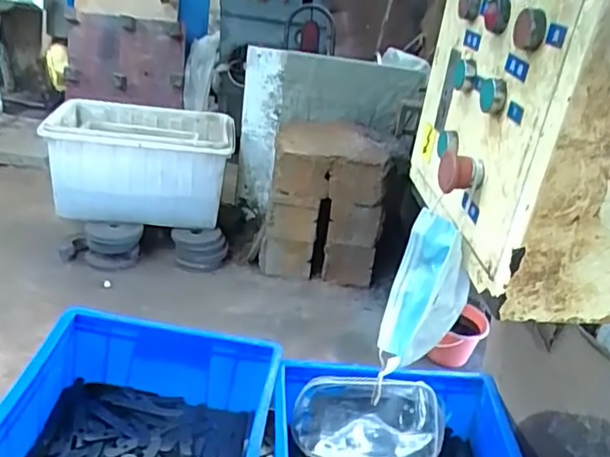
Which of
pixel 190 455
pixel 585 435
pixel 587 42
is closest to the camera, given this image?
pixel 587 42

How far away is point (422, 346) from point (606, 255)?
18.4cm

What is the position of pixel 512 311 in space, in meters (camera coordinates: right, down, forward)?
(0.167, 0.067, 0.456)

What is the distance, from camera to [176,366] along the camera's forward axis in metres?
0.834

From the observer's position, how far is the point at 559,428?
631 mm

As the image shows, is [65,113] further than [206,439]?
Yes

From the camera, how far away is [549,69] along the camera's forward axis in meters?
0.404

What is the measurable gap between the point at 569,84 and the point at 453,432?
58.9cm

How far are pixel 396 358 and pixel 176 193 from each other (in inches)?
62.05

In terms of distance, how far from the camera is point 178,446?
744 mm

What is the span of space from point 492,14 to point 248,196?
2037mm

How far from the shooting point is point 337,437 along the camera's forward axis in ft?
2.470

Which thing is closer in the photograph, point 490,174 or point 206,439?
point 490,174

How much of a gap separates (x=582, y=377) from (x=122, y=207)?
1780mm

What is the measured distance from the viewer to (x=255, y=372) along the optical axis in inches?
33.04

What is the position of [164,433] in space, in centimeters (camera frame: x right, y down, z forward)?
(-18.5, 27.0, 76.6)

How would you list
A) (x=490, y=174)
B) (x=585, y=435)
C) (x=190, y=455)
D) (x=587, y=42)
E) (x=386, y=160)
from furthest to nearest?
(x=386, y=160) > (x=190, y=455) > (x=585, y=435) > (x=490, y=174) > (x=587, y=42)

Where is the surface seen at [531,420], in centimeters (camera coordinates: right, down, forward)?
(27.6, 23.3, 68.4)

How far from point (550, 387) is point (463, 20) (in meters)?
0.422

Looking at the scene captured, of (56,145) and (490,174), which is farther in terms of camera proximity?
(56,145)

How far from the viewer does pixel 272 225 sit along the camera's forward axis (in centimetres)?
222.0

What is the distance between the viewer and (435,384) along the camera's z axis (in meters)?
0.783

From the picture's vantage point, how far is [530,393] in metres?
0.690
